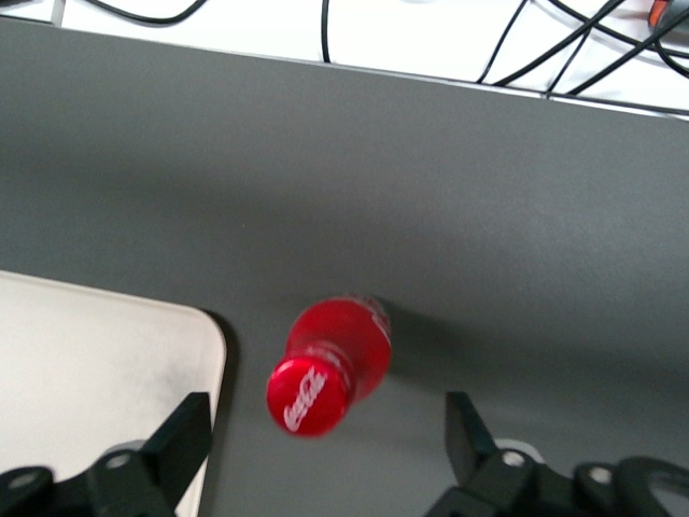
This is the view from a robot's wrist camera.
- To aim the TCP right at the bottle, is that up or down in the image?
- Up
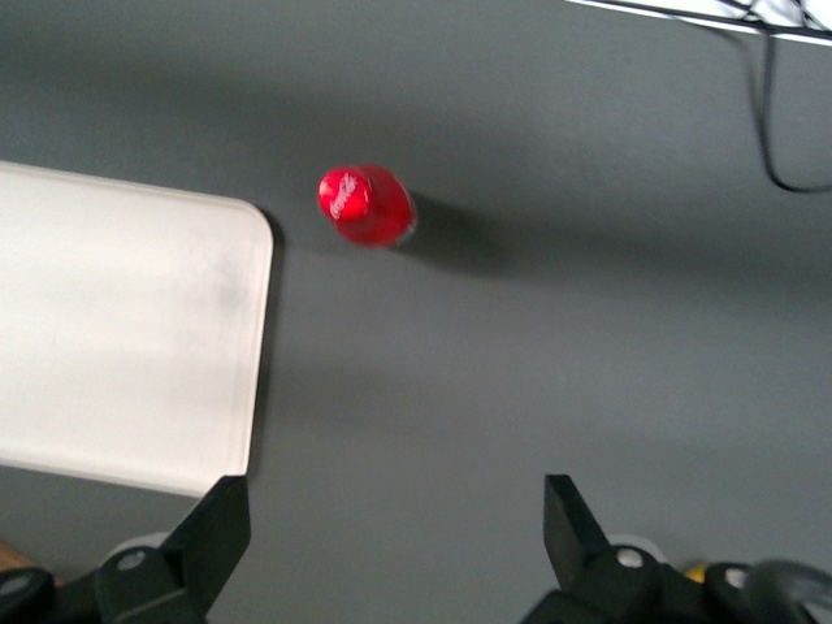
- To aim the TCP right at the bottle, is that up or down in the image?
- Up
